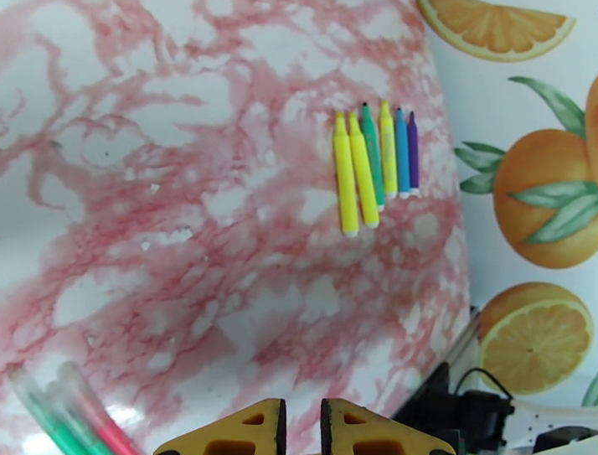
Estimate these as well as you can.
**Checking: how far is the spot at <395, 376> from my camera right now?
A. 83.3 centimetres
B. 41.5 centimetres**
B

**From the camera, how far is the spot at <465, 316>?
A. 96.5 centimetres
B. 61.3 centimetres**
B

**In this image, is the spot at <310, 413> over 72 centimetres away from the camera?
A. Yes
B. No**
B

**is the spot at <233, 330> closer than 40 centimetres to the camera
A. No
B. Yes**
B

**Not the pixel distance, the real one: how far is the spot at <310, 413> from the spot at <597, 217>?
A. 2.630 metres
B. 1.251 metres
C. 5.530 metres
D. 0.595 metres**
D

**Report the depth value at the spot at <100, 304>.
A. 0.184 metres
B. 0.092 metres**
A

